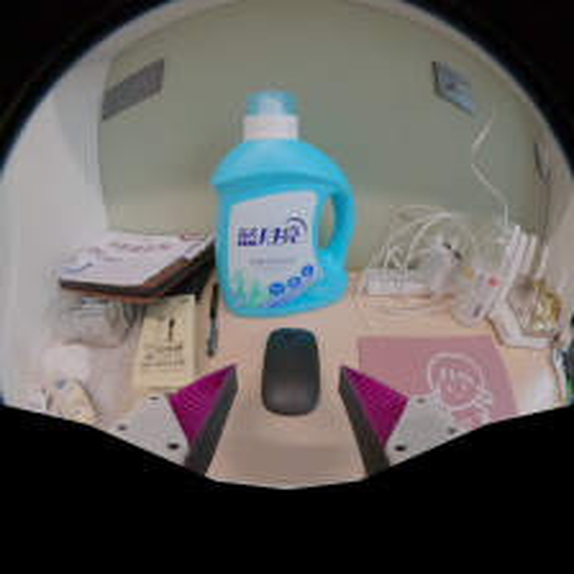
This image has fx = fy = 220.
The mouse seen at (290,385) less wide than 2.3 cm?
No.
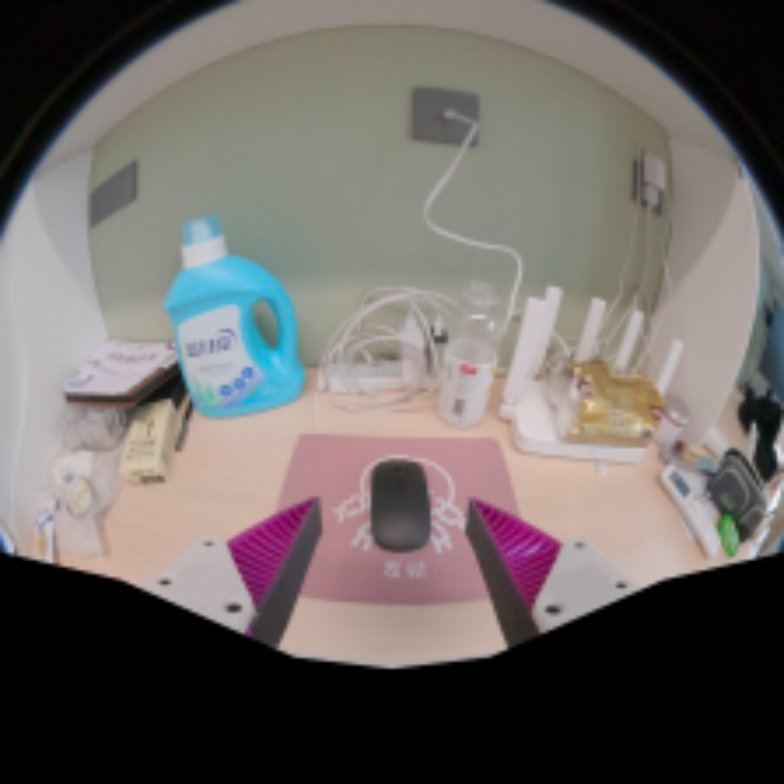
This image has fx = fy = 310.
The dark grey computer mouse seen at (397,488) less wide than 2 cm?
No.
